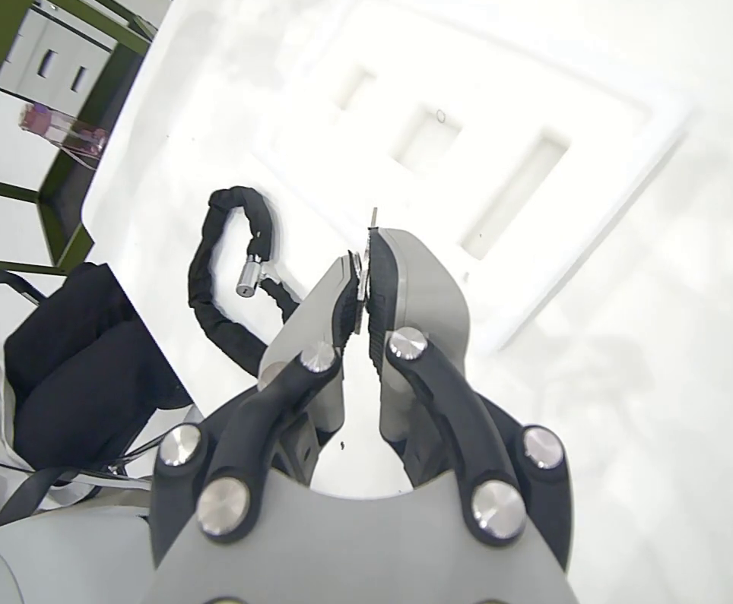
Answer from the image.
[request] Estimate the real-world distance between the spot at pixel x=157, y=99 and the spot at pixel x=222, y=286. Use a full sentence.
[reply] The spot at pixel x=157, y=99 and the spot at pixel x=222, y=286 sit about 33.4 cm from each other.
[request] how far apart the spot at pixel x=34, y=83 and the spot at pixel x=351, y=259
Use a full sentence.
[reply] In the real scene, the spot at pixel x=34, y=83 and the spot at pixel x=351, y=259 are separated by 200.2 cm, point to point.
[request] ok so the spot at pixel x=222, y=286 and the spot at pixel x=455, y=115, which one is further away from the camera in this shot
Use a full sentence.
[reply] Looking at the spot at pixel x=222, y=286 and the spot at pixel x=455, y=115, the one further back is the spot at pixel x=222, y=286.
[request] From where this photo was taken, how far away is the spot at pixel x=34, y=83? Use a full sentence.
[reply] The photo places the spot at pixel x=34, y=83 at a depth of 131.4 cm.
